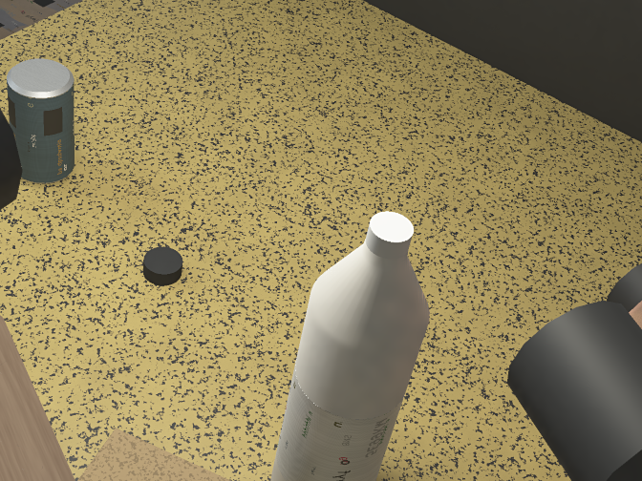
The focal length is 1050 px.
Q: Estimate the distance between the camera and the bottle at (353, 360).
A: ~73.7 centimetres
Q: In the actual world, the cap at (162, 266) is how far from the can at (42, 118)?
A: ~19.6 centimetres
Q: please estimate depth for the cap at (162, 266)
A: ~105.5 centimetres
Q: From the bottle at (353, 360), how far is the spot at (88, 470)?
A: ~23.4 centimetres
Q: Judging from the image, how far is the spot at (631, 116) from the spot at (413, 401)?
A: ~57.1 centimetres
